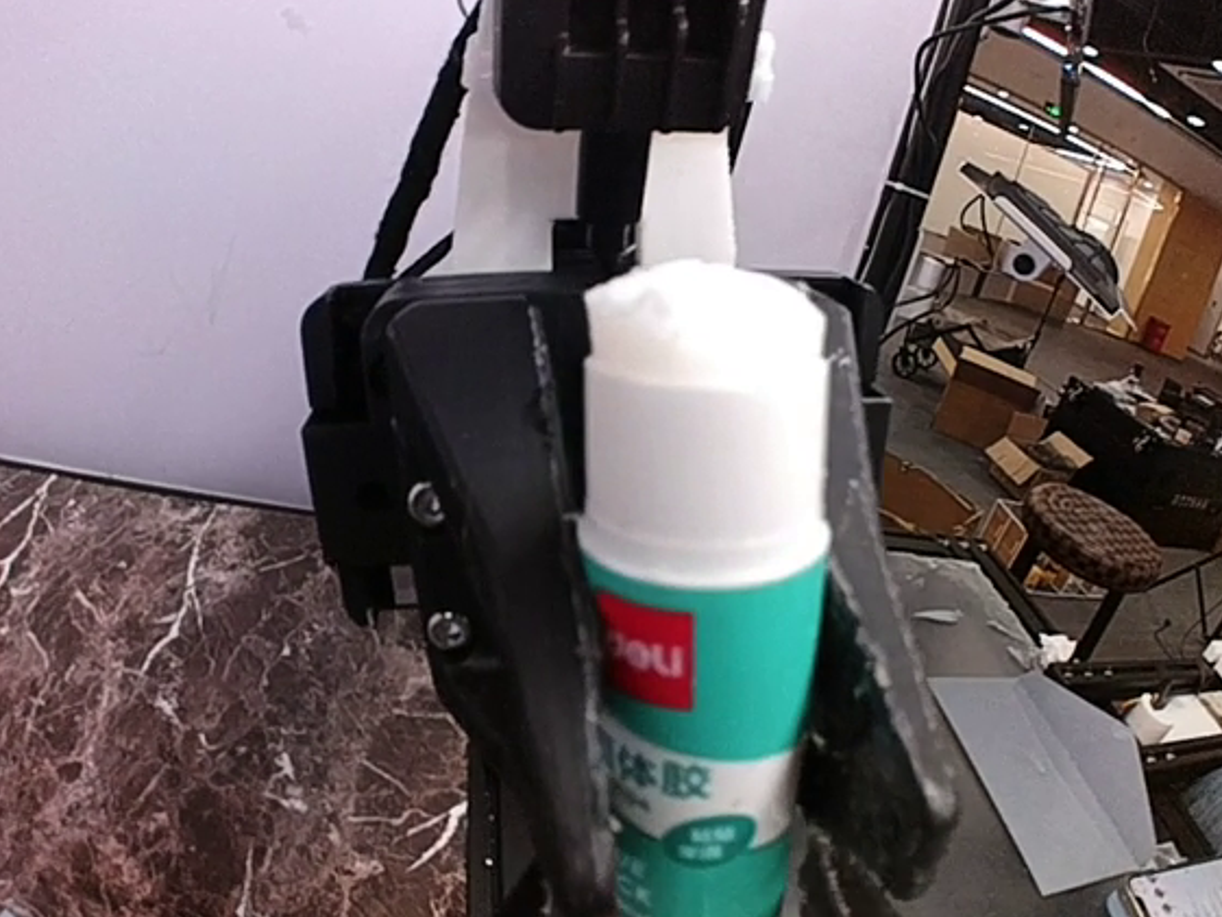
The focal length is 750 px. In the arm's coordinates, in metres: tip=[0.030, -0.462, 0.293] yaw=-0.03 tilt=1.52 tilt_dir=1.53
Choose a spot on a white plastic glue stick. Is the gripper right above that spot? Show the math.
White plastic glue stick: at (704, 532)
Where the gripper would land: (692, 872)
Error right in the image: about -0.015 m
Error up in the image: about -0.008 m (measured in the arm's xy plane; from this camera angle, the point appears above the landing spot)
Image right, in the arm's axes = (cos(yaw), sin(yaw)) = (cos(-0.03), sin(-0.03)) = (1.000, -0.030)
Image up, in the arm's axes = (-sin(yaw), cos(yaw)) = (0.030, 1.000)
Move = error right * image right + error up * image up = -0.015 * (1.000, -0.030) + (-0.008) * (0.030, 1.000) = (-0.015, -0.008) m
New position = tip + move = (0.030, -0.462) + (-0.015, -0.008) = (0.015, -0.470) m
Distance to move = sqrt((-0.015)^2 + (-0.008)^2) = 0.017 m
Lined up (within 0.02 m)? 0.017 < 0.02, so yes
